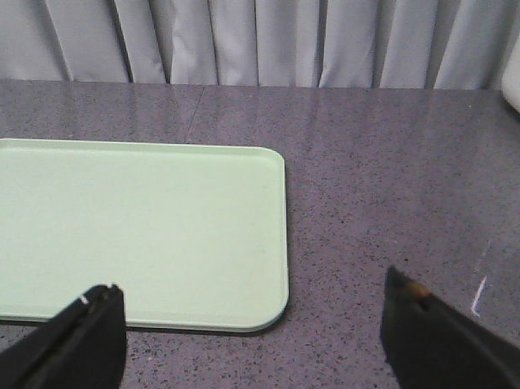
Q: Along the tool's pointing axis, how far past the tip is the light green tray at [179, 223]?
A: 28.1 cm from the fingertips.
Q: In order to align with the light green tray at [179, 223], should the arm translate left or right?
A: left
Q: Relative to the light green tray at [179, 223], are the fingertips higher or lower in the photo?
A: In the photo, the fingertips appear lower than the light green tray at [179, 223].
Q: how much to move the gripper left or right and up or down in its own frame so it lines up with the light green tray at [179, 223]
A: It's 6.7 cm to the left and 10.0 cm down.
